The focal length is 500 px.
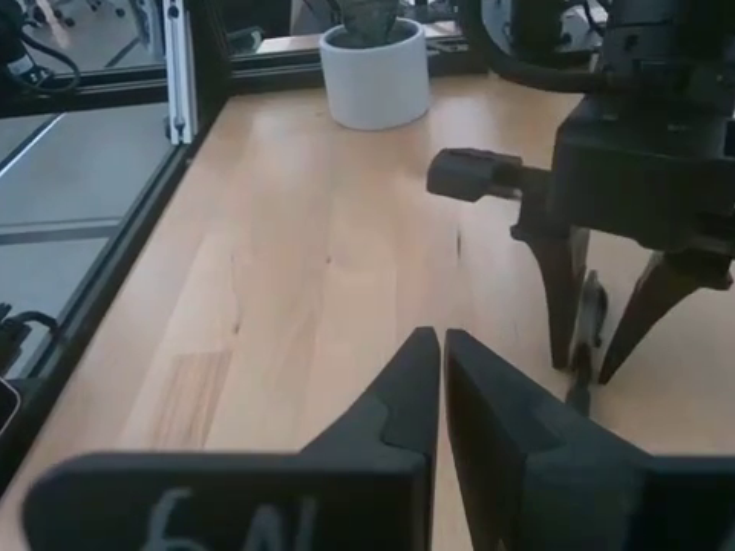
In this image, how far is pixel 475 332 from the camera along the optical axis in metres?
0.276

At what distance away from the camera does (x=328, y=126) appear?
48.9 cm

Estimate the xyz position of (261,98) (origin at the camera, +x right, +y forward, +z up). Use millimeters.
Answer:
(-119, 560, 199)

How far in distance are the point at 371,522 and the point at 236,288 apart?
1.019 ft

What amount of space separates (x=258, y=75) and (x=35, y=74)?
0.857 ft

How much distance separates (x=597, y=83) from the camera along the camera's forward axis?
181 mm

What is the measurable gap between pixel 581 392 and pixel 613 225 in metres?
0.104

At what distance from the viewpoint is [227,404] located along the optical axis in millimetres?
265

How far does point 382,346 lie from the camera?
278 mm

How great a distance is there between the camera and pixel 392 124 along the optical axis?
1.541ft

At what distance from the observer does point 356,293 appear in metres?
0.313

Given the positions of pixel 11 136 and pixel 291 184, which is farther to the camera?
pixel 11 136

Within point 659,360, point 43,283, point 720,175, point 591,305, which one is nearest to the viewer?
point 720,175

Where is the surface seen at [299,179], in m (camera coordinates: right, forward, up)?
(-0.057, 0.422, 0.081)

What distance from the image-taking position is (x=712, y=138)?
0.153 m

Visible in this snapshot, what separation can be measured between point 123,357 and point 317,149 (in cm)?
24.9

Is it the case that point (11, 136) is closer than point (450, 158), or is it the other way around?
point (450, 158)

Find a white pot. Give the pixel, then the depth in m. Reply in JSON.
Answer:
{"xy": [374, 69], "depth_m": 0.441}
